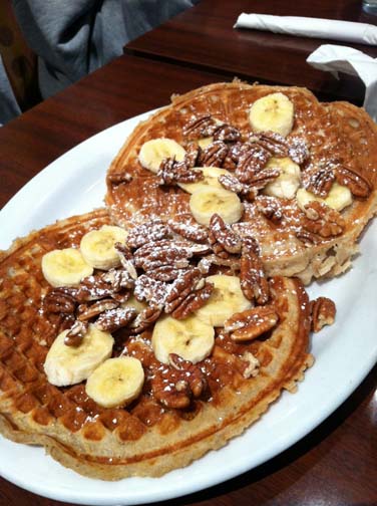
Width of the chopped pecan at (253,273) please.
1.2 centimeters
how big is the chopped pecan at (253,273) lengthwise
3.3 centimeters
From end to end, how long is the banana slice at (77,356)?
3.5 centimeters
